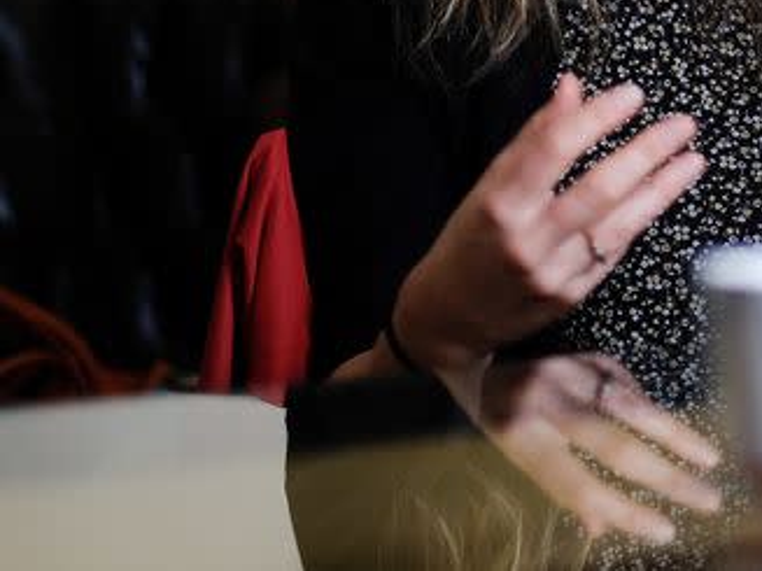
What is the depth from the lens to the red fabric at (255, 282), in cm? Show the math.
Opposite edges: (283, 127), (238, 392)
True size parallel to the image plane ≈ 14.3 cm
Apparent size = √((283 − 238)² + (392 − 127)²) = 269 px
Focal length ≈ 6660 px
Depth = focal length × true size / apparent size = 6660 × 14.3 / 269 = 354.0 cm
